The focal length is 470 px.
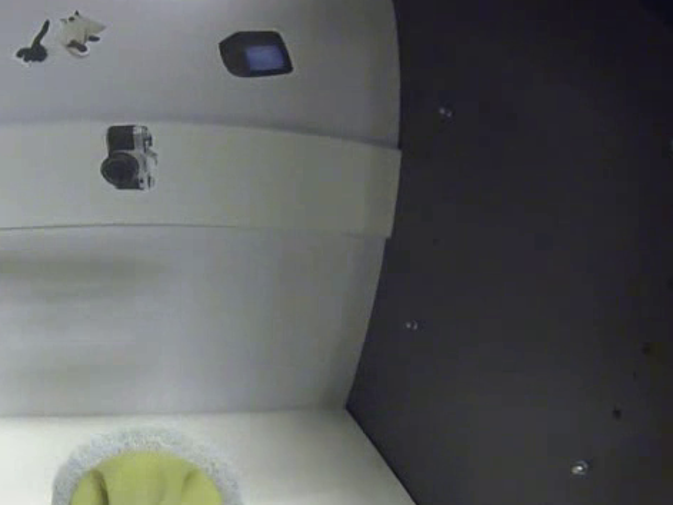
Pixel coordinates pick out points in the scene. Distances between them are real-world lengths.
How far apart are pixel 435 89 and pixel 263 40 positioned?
11.4 centimetres

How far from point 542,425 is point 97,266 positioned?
274 mm

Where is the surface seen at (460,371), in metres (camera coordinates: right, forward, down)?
(0.078, 0.271, 0.074)

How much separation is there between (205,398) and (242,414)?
0.111 feet

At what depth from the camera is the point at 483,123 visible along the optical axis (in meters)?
0.26

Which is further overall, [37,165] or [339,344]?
[339,344]

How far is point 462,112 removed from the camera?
27.9 centimetres

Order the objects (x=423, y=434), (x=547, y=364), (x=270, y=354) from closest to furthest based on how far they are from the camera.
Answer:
1. (x=547, y=364)
2. (x=423, y=434)
3. (x=270, y=354)

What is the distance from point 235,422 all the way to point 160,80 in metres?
0.28

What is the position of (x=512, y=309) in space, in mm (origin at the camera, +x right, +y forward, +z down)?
(97, 242, 27)

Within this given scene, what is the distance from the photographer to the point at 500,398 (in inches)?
9.31

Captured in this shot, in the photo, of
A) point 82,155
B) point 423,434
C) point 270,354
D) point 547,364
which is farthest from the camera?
point 270,354

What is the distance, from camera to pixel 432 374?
293 millimetres

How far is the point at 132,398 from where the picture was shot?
11.53 inches

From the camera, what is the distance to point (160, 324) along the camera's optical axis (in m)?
0.29

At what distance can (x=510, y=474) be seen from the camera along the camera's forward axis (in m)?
0.21

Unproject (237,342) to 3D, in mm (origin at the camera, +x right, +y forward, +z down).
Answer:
(-69, 319, 73)

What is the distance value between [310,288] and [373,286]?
52mm

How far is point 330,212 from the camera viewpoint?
329mm

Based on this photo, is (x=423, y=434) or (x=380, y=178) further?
(x=380, y=178)

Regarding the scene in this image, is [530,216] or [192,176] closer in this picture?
[530,216]

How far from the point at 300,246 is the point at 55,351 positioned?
18.7 cm

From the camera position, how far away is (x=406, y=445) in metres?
0.30
